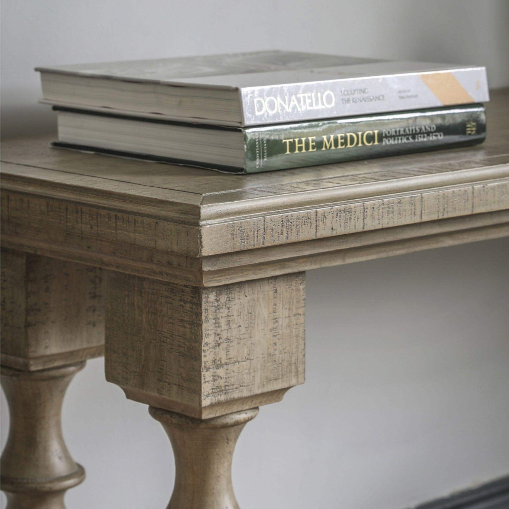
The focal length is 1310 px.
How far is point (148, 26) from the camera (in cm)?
138.5
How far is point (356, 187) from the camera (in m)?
0.972
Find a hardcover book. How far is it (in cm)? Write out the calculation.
Location: (262, 87)
Opposite edges: (42, 87), (485, 84)
Size in the image = √((485 - 42)² + (87 - 84)²) = 443 px
Physical size ≈ 36.4 cm
Distance from the camera = focal length · physical size / size in the image = 1310 · 36.4 / 443 = 107.6 cm
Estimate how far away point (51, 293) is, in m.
1.149
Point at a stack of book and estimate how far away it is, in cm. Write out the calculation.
Location: (265, 109)
Opposite edges: (54, 109), (482, 109)
Size in the image = 482 - 54 = 428 px
Physical size ≈ 35.0 cm
Distance from the camera = focal length · physical size / size in the image = 1310 · 35.0 / 428 = 107.1 cm
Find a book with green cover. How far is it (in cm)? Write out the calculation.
Location: (270, 137)
Opposite edges: (53, 143), (484, 134)
Size in the image = √((484 - 53)² + (143 - 134)²) = 431 px
Physical size ≈ 35.1 cm
Distance from the camera = focal length · physical size / size in the image = 1310 · 35.1 / 431 = 106.7 cm
